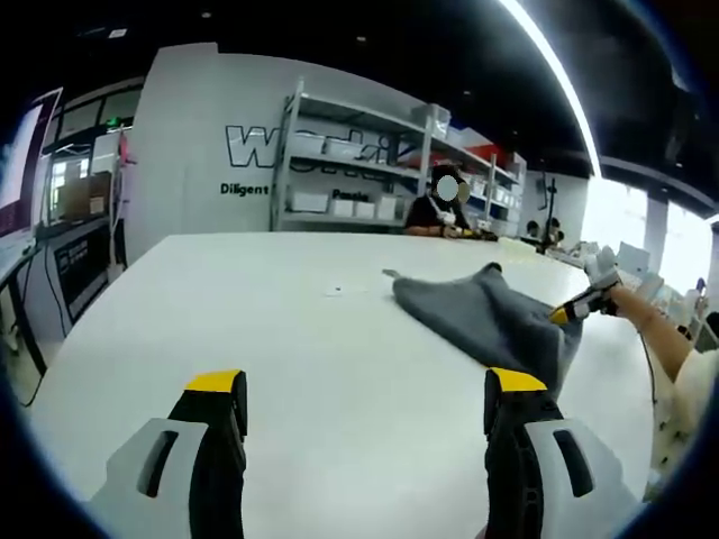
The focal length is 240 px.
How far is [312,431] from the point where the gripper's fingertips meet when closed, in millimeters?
89

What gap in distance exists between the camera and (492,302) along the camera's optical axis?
1.339 feet

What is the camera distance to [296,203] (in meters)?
2.245

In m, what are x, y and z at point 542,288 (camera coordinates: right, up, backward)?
(0.588, -0.060, -0.626)

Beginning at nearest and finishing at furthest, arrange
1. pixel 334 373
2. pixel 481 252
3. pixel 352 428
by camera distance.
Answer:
pixel 352 428 < pixel 334 373 < pixel 481 252

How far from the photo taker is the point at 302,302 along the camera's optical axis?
0.365 m

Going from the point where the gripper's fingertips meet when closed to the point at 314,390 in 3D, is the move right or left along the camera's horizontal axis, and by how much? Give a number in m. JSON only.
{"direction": "left", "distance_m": 0.044}

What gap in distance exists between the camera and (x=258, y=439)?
0.133m

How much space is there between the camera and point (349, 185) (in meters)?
2.793

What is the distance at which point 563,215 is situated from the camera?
4223 mm

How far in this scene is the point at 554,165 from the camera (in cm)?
406.3

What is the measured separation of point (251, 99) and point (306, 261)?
243.6cm

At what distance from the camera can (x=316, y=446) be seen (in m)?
0.139

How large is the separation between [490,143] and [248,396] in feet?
17.978

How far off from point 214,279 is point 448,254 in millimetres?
826

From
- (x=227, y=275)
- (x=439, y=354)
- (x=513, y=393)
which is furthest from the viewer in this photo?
(x=227, y=275)

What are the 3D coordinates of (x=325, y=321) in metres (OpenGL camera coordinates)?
(-0.053, -0.071, -0.321)

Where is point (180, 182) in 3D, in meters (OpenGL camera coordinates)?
(-1.826, 0.870, -1.731)

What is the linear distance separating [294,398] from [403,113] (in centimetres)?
356.7

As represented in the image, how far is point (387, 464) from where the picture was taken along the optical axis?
5.10 inches

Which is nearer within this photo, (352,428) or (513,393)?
(513,393)

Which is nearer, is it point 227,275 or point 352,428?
point 352,428

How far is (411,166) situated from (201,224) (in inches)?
106.79

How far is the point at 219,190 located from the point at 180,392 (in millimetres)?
2483

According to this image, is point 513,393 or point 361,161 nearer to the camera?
point 513,393

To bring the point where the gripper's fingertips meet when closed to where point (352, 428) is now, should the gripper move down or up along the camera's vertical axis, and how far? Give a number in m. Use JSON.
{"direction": "down", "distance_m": 0.077}

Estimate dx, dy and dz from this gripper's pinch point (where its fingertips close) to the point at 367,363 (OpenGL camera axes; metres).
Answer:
(0.007, -0.052, -0.124)
